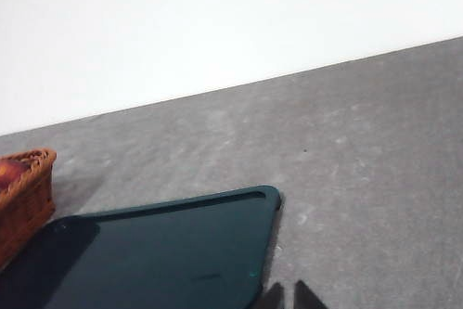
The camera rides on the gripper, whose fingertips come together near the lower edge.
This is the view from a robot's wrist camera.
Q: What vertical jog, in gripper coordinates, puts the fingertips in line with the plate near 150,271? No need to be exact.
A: down: 0.11 m
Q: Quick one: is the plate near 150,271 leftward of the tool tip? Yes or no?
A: yes
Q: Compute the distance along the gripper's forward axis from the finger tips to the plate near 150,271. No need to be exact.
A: 0.20 m
